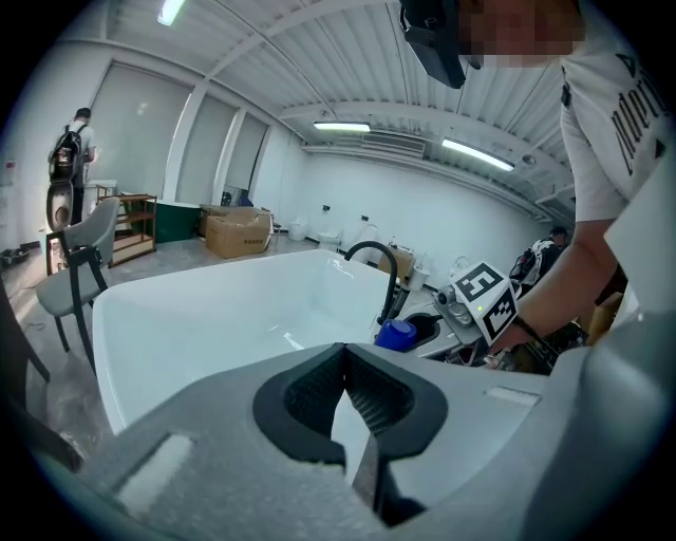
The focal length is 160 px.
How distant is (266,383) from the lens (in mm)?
69

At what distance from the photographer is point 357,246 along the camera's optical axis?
611mm

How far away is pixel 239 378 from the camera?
6.9 centimetres

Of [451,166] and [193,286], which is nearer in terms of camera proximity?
[193,286]

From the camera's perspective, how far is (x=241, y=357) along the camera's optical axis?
2.320ft

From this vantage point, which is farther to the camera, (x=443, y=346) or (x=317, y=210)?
(x=317, y=210)

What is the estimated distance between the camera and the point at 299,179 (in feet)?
13.881

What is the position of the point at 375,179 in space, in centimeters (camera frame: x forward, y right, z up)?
(362.2, 86.7, 221.2)

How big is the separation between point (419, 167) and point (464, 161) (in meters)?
1.004

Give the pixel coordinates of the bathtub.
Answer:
(191, 317)

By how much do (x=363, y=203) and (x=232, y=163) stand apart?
3.166 meters

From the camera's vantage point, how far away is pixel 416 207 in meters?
3.396

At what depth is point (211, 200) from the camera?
259.8 cm

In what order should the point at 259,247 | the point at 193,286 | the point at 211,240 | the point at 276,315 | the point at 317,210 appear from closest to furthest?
1. the point at 193,286
2. the point at 276,315
3. the point at 211,240
4. the point at 259,247
5. the point at 317,210

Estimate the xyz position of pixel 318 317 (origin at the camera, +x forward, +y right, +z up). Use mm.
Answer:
(1334, -190, -428)

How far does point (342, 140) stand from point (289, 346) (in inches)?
181.61

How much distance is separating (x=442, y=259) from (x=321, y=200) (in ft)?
11.404

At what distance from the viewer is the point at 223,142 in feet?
7.364
